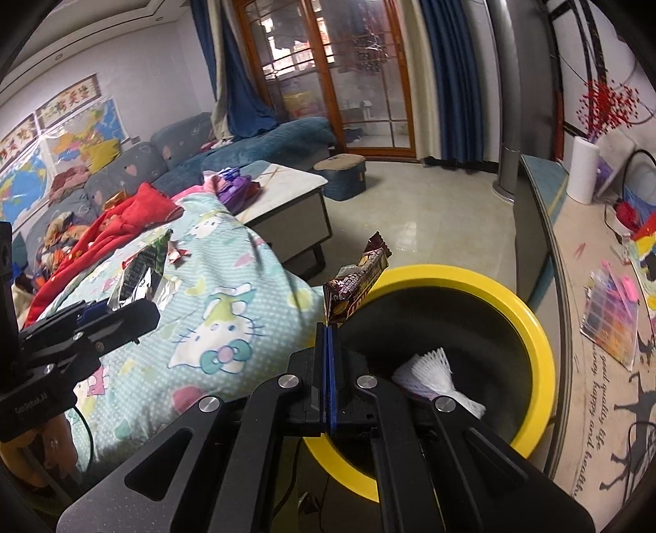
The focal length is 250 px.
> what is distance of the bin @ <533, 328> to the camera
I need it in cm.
19.6 cm
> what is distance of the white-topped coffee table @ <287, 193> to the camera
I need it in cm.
83.8 cm
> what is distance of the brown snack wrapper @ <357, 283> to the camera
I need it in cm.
13.8 cm
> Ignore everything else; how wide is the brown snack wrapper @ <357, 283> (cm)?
2.1 cm
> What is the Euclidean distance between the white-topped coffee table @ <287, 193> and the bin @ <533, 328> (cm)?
80.3 cm
